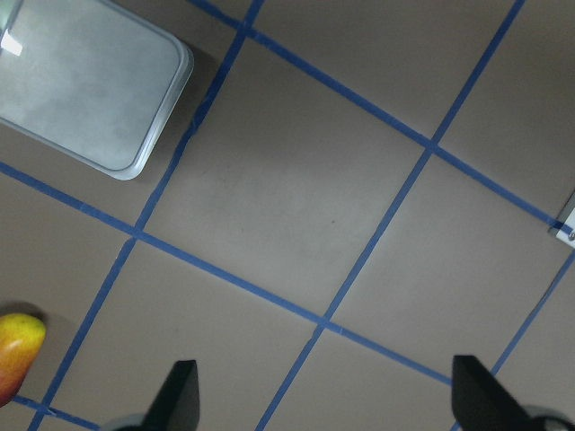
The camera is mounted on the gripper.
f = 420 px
The approach-axis offset between the TCP and the mango is 23.9 cm.
From the hand's current position, the mango is to the left.
